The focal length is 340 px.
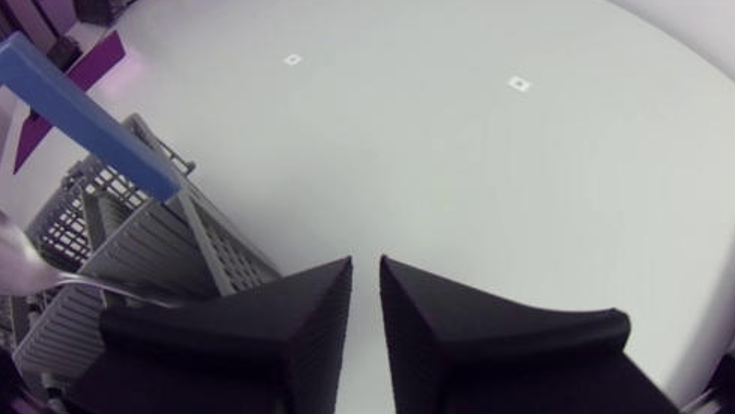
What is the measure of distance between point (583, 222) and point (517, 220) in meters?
0.050

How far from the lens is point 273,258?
0.772 ft

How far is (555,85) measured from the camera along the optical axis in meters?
0.266

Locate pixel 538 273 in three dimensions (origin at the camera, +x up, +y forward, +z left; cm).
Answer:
(-4.4, 19.7, -10.8)

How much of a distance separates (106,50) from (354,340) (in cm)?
76.8

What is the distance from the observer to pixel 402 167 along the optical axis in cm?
25.2

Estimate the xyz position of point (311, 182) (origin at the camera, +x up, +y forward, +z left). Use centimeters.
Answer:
(1.8, 26.0, 4.3)

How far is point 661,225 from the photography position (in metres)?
0.187

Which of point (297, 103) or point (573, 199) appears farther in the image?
point (297, 103)

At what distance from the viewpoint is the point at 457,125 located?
0.860 ft

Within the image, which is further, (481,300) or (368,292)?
(368,292)

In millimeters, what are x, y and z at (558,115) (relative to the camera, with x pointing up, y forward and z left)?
(74, 250, -161)

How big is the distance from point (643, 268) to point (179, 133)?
0.435 m

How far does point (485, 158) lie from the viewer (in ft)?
0.797

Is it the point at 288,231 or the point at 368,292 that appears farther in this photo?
the point at 288,231

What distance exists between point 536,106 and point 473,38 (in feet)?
0.364

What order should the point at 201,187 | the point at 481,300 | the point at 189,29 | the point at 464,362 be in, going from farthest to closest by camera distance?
the point at 189,29, the point at 201,187, the point at 481,300, the point at 464,362

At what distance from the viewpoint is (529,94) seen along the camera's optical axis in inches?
10.44

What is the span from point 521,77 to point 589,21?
0.536 feet

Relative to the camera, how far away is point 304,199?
0.834 ft

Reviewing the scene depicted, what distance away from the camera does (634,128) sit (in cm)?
22.9

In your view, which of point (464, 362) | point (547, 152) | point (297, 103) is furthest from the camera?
point (297, 103)

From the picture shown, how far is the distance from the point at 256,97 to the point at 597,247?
329mm
